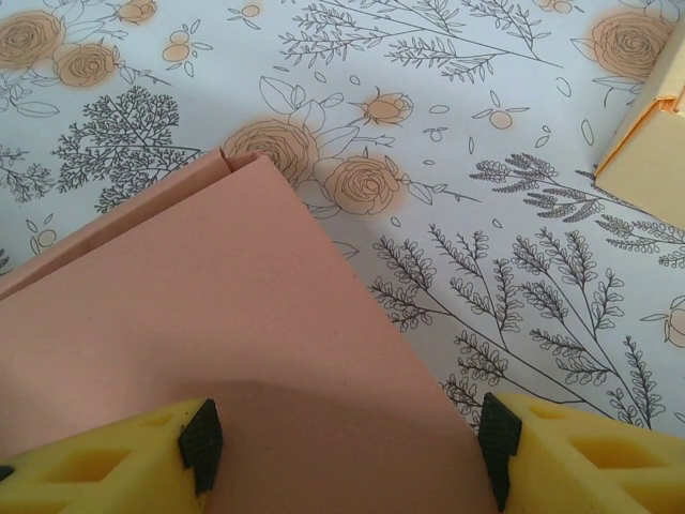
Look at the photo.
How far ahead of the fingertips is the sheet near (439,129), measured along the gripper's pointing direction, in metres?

0.11 metres

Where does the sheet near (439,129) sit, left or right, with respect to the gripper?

Right

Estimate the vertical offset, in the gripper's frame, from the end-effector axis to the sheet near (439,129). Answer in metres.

Up 0.05 metres

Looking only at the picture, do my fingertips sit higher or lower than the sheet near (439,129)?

Lower

